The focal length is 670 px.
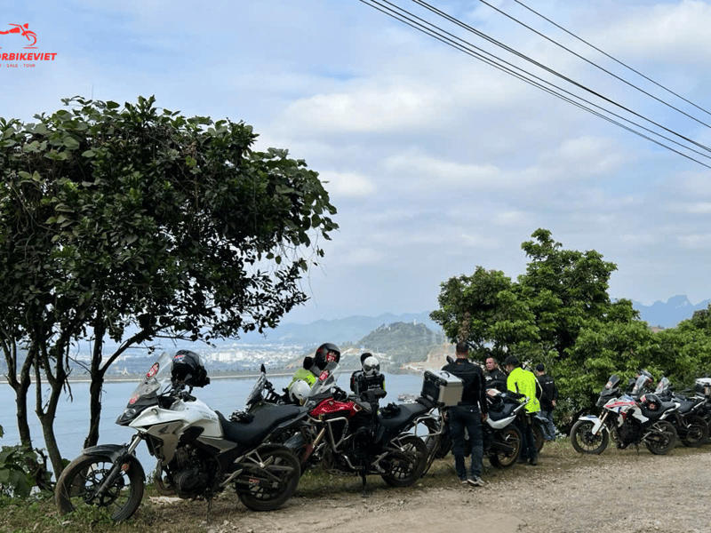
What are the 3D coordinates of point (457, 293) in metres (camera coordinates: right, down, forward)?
(4.14, 1.10, 27.07)

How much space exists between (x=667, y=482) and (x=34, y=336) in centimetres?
852

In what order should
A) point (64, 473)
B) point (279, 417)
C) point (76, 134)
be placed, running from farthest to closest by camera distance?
point (76, 134)
point (279, 417)
point (64, 473)

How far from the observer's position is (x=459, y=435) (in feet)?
27.4

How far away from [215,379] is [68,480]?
3407mm

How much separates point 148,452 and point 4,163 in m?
4.26

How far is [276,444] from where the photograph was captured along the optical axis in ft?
21.9

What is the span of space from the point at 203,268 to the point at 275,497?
308 centimetres

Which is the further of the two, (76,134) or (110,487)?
(76,134)

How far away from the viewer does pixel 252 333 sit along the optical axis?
10.5 metres

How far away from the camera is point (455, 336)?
26837 millimetres

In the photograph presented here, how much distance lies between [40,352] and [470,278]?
65.3 feet

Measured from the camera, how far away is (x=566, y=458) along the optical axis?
416 inches

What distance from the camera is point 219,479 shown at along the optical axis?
633 cm

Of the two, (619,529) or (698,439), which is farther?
(698,439)

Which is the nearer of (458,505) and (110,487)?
(110,487)

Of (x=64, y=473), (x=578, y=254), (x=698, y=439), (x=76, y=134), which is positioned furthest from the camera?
(x=578, y=254)

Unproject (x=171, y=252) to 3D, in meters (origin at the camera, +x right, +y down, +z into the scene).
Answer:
(-2.24, -0.17, 8.26)

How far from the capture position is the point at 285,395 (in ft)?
27.8

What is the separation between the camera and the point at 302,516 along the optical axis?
6.48 meters

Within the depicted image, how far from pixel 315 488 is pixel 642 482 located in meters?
4.32

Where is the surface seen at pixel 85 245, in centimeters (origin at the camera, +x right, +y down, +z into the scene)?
(-300, -23, 755)

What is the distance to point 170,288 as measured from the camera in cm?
765
